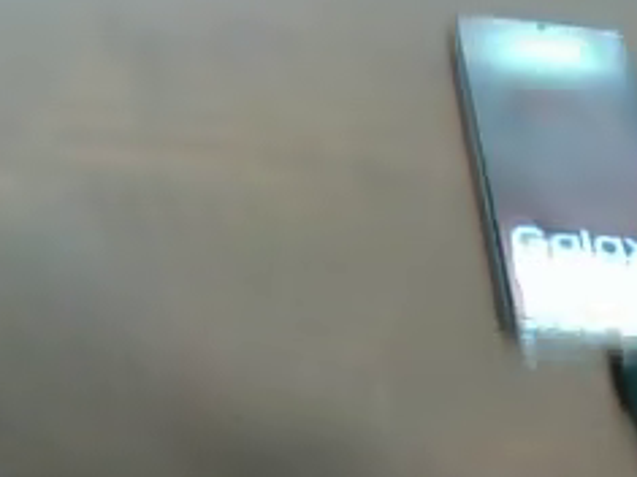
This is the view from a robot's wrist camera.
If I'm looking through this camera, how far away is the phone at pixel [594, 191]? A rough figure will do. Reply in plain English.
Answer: The camera is separated from the phone at pixel [594, 191] by 29 cm.
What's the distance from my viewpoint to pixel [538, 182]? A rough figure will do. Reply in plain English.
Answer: Pixel [538, 182] appears at a camera distance of 29 cm.
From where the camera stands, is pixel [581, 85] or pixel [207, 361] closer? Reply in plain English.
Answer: Looking at pixel [581, 85] and pixel [207, 361], the camera sits closer to pixel [207, 361].
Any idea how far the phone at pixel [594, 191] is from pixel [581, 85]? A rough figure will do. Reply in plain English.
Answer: Measured point to point, the phone at pixel [594, 191] and pixel [581, 85] are 6 cm apart.
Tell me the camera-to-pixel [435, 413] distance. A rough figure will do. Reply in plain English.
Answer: The range from the camera to pixel [435, 413] is 23 cm.
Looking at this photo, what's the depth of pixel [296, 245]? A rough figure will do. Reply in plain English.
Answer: From the viewpoint of this photo, pixel [296, 245] is 27 cm away.
